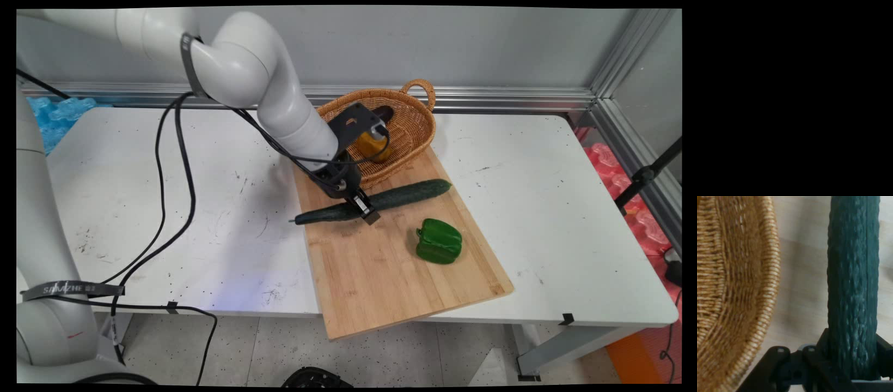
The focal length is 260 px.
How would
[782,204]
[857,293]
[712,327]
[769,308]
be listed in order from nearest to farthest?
1. [857,293]
2. [769,308]
3. [712,327]
4. [782,204]

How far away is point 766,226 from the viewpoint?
0.175m

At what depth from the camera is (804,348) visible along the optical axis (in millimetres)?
136

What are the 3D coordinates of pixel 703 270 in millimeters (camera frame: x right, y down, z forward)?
(-80, -20, 231)

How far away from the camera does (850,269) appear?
0.144 metres

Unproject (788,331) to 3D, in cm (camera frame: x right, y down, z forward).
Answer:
(-0.6, 3.4, 23.4)

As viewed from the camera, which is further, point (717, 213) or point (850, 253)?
point (717, 213)

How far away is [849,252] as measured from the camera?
145mm

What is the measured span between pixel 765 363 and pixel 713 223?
0.524 feet

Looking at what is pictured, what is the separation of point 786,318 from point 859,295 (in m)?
0.105

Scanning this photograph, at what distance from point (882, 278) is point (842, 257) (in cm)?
11.8

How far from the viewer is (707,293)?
0.748ft

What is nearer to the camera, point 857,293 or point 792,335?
point 857,293

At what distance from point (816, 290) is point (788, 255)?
0.043 meters

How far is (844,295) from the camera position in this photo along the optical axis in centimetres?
14.4

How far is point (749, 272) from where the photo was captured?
216 millimetres

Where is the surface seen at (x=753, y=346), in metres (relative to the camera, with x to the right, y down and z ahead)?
(-0.025, 0.033, 0.160)

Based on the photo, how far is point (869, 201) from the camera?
150 mm

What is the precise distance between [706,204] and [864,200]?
153mm

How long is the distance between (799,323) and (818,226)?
97mm

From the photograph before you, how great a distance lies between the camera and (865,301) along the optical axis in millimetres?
143

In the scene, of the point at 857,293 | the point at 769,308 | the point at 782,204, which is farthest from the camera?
the point at 782,204

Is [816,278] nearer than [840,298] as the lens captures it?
No
